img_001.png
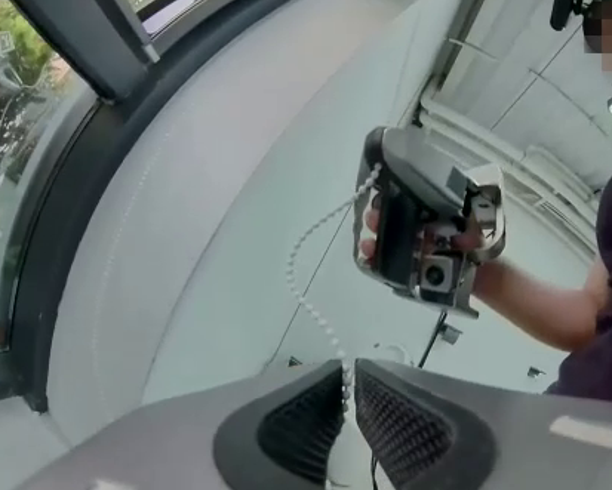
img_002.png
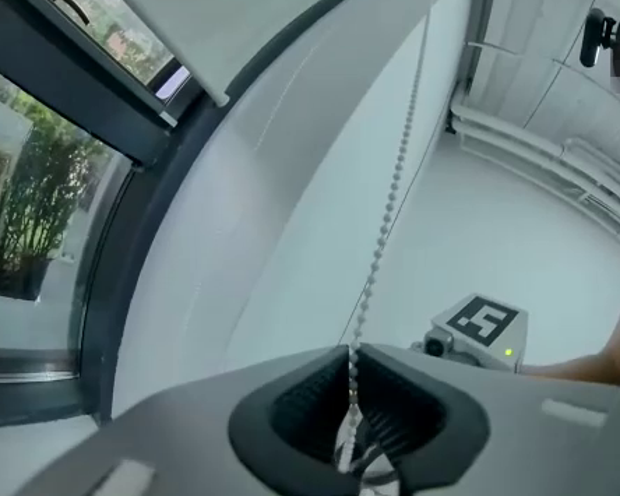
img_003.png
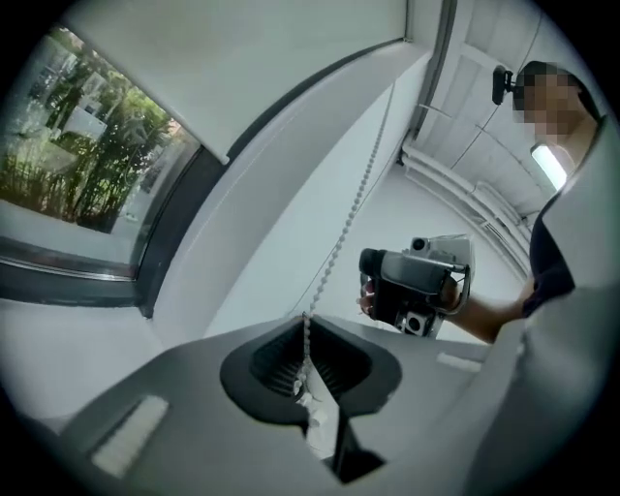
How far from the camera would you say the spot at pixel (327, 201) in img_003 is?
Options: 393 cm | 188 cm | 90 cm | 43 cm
43 cm
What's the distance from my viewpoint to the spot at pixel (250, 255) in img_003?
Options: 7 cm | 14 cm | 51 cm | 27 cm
27 cm
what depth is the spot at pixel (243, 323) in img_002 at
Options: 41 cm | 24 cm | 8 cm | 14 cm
24 cm
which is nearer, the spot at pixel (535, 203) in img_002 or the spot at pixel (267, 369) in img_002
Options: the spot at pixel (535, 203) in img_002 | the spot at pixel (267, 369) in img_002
the spot at pixel (267, 369) in img_002
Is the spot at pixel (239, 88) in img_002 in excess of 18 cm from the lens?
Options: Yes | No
Yes
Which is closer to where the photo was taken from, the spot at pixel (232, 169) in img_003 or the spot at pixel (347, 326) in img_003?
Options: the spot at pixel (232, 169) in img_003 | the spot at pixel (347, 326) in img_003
the spot at pixel (347, 326) in img_003
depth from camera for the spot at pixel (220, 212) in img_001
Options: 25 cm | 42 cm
25 cm
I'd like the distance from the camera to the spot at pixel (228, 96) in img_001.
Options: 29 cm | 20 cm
29 cm
